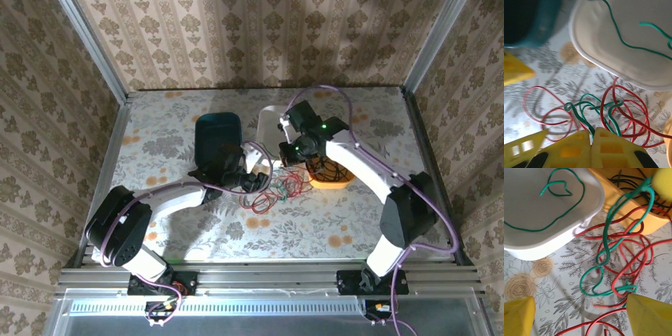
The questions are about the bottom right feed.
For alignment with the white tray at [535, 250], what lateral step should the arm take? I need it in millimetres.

From here, 47 millimetres left.

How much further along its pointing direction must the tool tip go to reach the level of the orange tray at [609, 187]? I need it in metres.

Approximately 0.150 metres.

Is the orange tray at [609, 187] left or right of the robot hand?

right

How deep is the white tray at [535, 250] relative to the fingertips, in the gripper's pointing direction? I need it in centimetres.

6.0 centimetres or so.

